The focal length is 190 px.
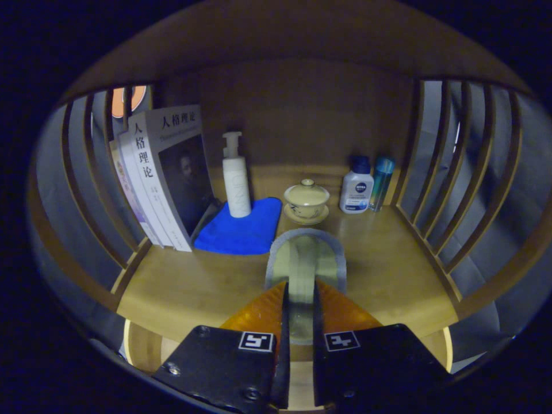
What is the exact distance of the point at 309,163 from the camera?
351 mm

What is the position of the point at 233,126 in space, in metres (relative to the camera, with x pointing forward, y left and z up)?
(0.317, 0.086, 0.176)

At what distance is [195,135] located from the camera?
0.990 ft

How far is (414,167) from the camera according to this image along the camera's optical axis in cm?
28.9

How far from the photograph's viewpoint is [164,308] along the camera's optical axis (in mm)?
190

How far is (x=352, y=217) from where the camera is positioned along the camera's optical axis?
35.5 cm

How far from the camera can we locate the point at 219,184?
0.396 meters

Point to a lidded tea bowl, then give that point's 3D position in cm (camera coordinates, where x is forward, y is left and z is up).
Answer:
(306, 198), at (31.5, -5.2, 1.7)

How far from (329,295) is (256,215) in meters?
0.256

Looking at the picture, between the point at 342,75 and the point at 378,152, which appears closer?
the point at 342,75

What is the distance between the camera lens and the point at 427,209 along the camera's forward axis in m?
0.256

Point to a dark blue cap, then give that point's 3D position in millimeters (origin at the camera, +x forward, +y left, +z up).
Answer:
(361, 165), at (303, -153, 89)

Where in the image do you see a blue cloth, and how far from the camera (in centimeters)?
[243, 230], 31.2 centimeters

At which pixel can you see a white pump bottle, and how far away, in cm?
(236,178), 33.3 cm

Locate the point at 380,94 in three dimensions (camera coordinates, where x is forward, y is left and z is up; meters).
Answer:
(0.241, -0.184, 0.248)

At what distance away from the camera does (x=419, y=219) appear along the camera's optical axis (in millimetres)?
280

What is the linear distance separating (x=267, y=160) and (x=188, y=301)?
316mm

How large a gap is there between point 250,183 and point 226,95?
218mm

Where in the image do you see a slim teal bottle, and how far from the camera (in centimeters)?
(381, 183), 33.3 centimeters

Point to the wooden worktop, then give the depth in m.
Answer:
(390, 276), 0.219 m

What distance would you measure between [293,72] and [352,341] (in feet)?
1.276

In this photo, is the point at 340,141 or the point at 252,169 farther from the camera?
the point at 252,169

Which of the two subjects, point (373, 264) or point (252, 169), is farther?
point (252, 169)
